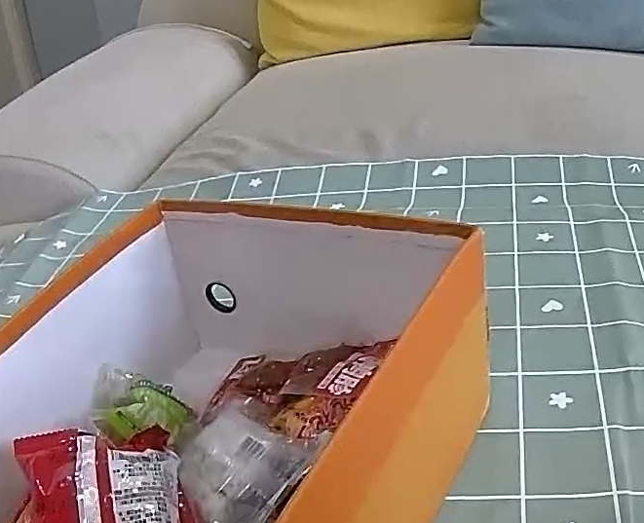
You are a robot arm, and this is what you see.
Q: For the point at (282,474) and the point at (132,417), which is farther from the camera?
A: the point at (132,417)
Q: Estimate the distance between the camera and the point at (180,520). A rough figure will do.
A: 0.31 m
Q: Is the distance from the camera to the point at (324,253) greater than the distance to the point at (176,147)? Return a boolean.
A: false
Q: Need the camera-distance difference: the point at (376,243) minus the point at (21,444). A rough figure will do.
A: 0.06 m
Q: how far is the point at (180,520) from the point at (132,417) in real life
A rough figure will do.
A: 0.09 m
